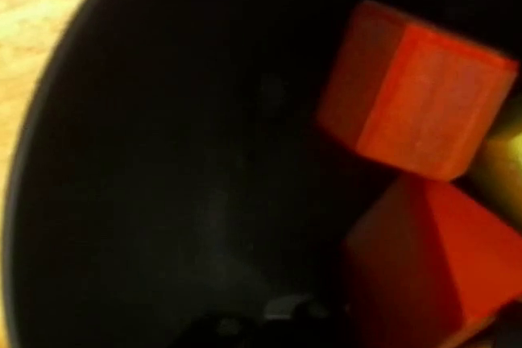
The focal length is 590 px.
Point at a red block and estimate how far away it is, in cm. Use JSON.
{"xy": [420, 82], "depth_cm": 11.9}
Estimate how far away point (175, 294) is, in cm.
15.1
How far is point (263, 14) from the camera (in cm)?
13.0
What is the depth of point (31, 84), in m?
0.152
